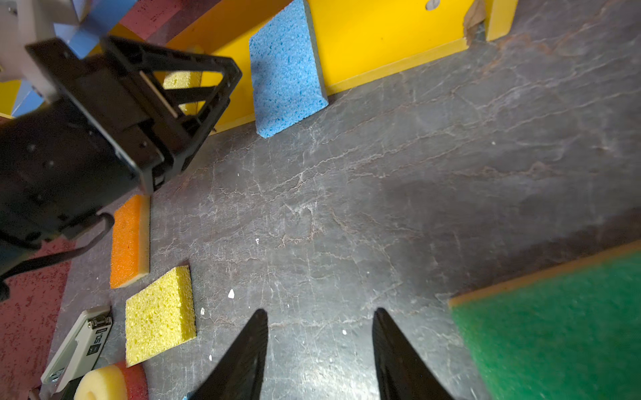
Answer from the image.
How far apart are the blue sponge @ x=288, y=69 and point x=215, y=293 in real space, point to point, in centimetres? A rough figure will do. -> 23 centimetres
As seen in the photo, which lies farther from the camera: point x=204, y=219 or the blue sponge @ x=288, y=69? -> point x=204, y=219
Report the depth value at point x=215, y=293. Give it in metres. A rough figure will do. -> 0.24 metres
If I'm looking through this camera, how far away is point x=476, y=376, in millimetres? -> 126 millimetres
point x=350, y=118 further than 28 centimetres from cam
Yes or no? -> no
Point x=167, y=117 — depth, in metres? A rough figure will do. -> 0.13 metres
